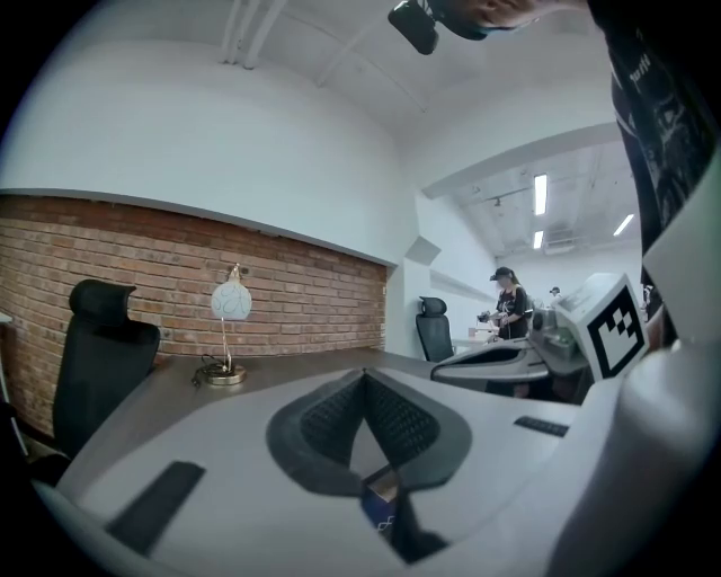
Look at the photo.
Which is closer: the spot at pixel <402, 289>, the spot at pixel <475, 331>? the spot at pixel <402, 289>
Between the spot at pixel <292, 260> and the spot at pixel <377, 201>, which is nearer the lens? the spot at pixel <292, 260>
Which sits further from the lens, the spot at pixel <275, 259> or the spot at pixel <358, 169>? the spot at pixel <358, 169>
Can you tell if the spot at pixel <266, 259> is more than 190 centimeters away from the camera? no
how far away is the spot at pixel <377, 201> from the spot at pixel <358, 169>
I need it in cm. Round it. 29 centimeters
